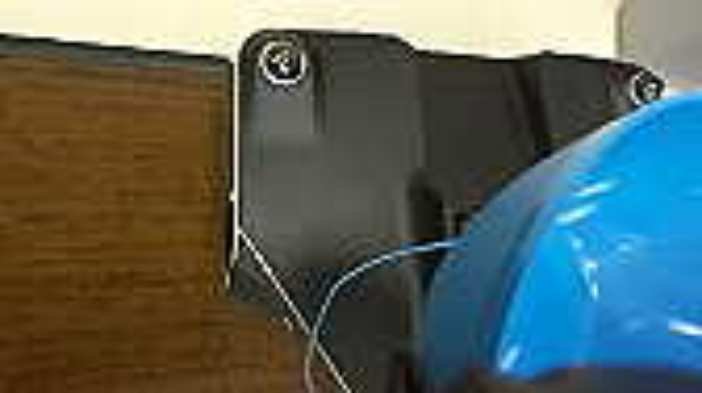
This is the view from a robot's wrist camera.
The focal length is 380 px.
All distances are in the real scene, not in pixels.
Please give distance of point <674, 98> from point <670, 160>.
3.2 cm
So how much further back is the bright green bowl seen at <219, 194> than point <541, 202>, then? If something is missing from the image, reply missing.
missing
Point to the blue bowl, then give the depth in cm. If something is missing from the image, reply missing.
<587, 261>, 16.9 cm
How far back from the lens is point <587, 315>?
16.9 cm
